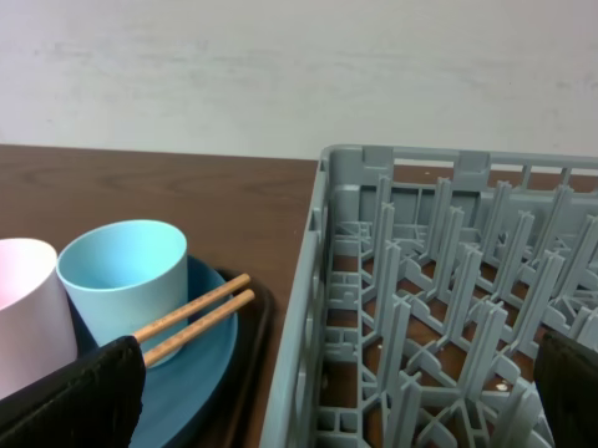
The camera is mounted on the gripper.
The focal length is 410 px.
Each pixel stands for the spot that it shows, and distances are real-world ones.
Going straight from the spot at (x=420, y=424) to the spot at (x=396, y=97) covers 43.5 cm.
The Euclidean distance from the spot at (x=89, y=405) to the spot at (x=50, y=316) measures 20.6 cm.
Judging by eye, the spot at (x=486, y=198) is 39.3 cm from the camera.
The actual distance between the spot at (x=470, y=41) and the spot at (x=238, y=391) is close to 48.9 cm.
The spot at (x=396, y=97) is more remote from the camera than the spot at (x=420, y=424) by 31.4 cm.
